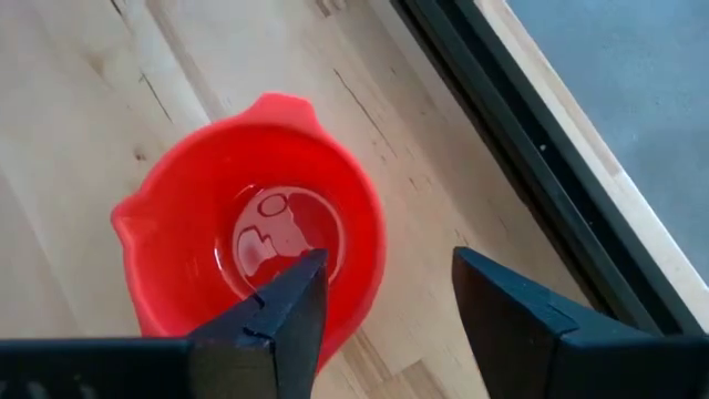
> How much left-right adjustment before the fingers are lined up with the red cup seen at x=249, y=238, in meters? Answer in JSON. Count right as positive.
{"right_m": -0.055}
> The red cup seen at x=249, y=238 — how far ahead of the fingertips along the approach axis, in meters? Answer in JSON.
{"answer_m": 0.033}
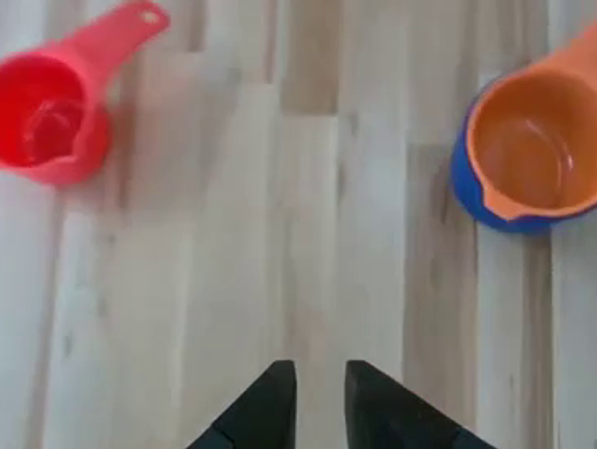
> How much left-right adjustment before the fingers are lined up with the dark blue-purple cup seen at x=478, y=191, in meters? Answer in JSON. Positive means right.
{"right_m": 0.096}
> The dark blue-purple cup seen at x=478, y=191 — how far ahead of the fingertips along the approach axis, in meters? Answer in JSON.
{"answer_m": 0.184}
